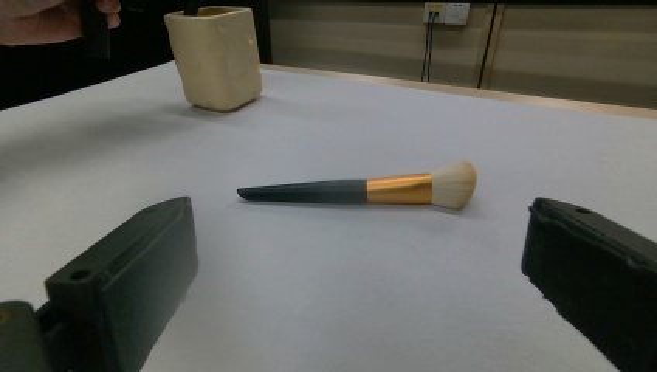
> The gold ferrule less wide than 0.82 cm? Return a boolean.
false
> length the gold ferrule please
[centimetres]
4.5 cm
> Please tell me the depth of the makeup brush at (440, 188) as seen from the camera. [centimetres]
23.5 cm
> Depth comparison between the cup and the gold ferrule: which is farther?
the cup
